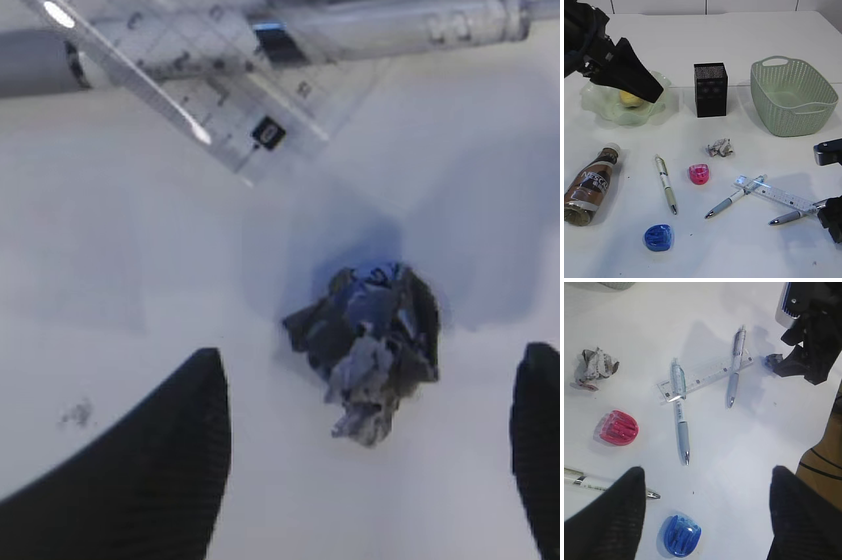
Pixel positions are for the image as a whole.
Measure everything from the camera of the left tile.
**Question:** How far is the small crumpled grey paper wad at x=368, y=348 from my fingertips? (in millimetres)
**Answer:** 3 millimetres

